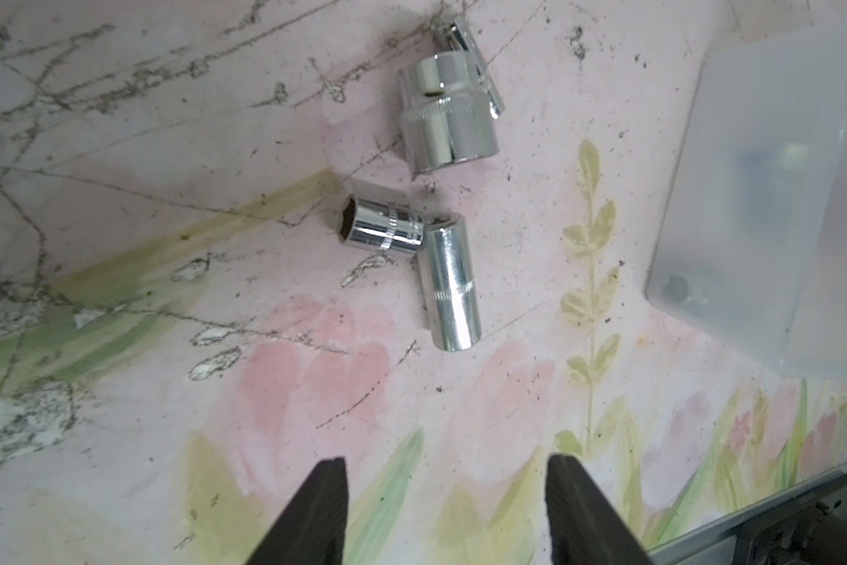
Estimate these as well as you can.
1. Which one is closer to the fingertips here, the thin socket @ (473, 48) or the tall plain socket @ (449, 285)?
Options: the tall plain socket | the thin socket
the tall plain socket
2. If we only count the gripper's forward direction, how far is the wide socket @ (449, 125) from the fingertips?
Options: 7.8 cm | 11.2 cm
7.8 cm
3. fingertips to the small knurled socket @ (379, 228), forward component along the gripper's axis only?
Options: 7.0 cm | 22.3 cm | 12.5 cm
7.0 cm
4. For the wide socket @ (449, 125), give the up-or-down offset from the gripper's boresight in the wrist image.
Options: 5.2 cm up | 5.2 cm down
5.2 cm up
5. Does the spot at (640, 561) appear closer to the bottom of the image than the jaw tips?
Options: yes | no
yes
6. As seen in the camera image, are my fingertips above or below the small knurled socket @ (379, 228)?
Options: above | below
below
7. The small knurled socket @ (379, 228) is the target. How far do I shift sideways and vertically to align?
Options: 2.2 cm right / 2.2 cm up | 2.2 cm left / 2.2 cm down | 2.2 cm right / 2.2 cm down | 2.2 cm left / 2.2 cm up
2.2 cm left / 2.2 cm up
